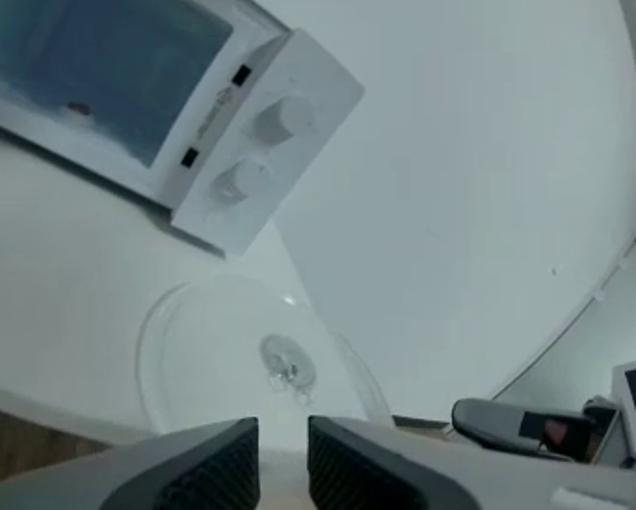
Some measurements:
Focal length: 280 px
sensor-to-point at (458, 60) distance: 66.9 cm.
camera depth of the point at (434, 95): 69.9 cm.
the point at (317, 250) depth (from camera): 81.4 cm.
depth diff the point at (402, 79) - the point at (99, 343): 51.4 cm.
